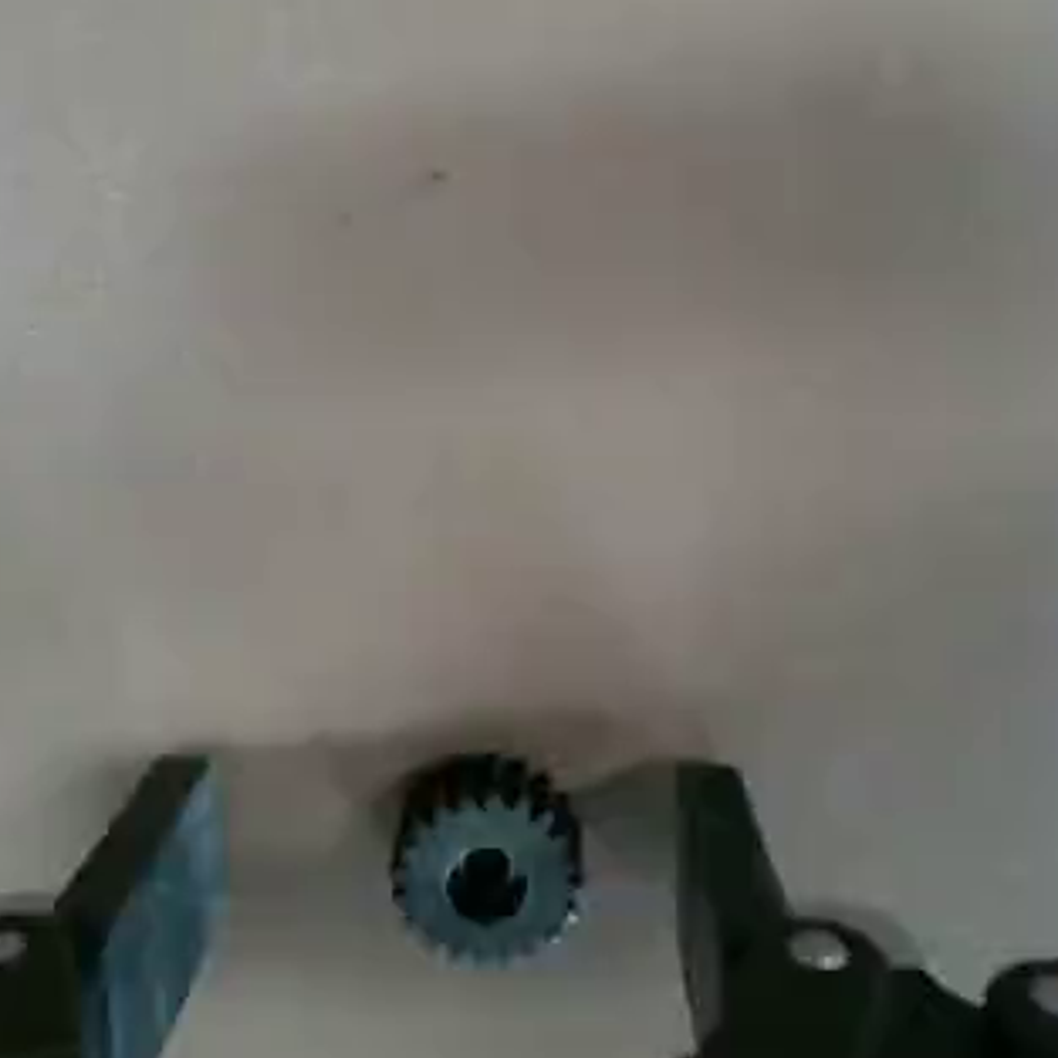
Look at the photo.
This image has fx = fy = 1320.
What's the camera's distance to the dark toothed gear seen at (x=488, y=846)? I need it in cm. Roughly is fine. 14 centimeters
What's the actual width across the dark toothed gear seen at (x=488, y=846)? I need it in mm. 21 millimeters
